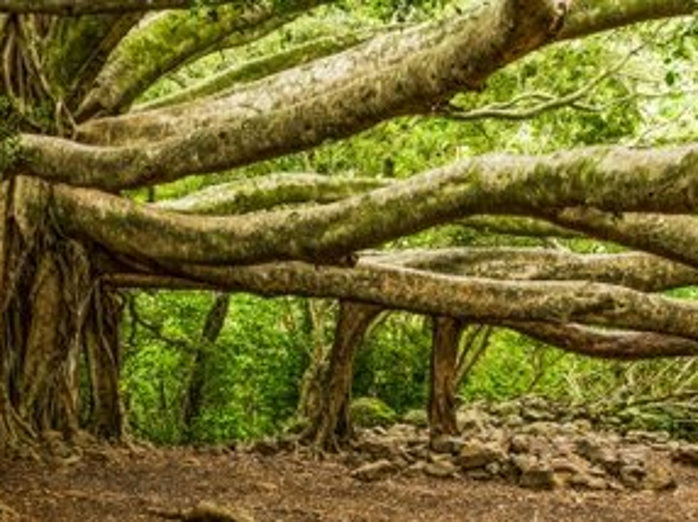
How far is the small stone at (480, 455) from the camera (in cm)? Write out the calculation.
Endpoints: (456, 457), (503, 450)
Actual size ≈ 34.6 cm
Size in the image = sqrt((503 - 456)^2 + (457 - 450)^2) = 48 px
Focal length ≈ 1250 px
Distance from the camera = focal length * actual size / size in the image = 1250 * 34.6 / 48 = 901.0 cm
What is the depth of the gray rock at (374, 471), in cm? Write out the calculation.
Endpoints: (350, 476), (399, 465)
Actual size ≈ 33.8 cm
Size in the image = sqrt((399 - 350)^2 + (476 - 465)^2) = 50 px
Distance from the camera = focal length * actual size / size in the image = 1250 * 33.8 / 50 = 845.0 cm
